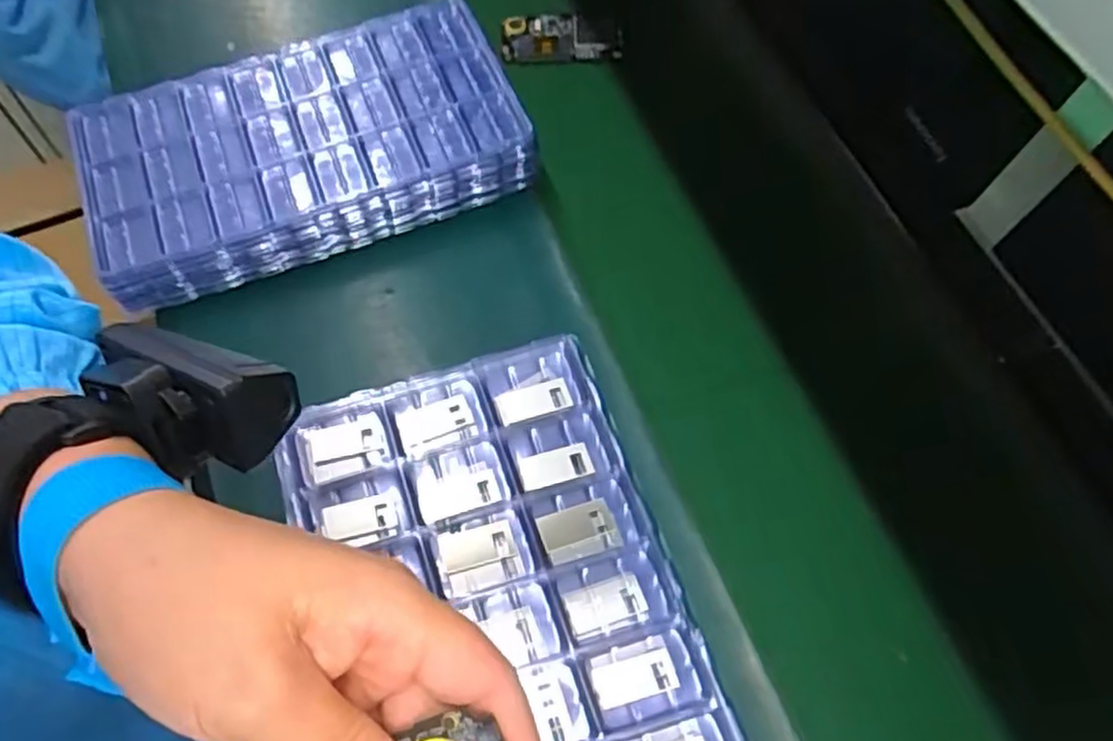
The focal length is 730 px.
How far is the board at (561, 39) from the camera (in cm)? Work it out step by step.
Edges: (500, 41), (621, 36)
Real size ≈ 12.5 cm
Size in the image = √((621 - 500)² + (41 - 36)²) = 121 px
Distance from the camera = focal length · real size / size in the image = 730 · 12.5 / 121 = 75.4 cm
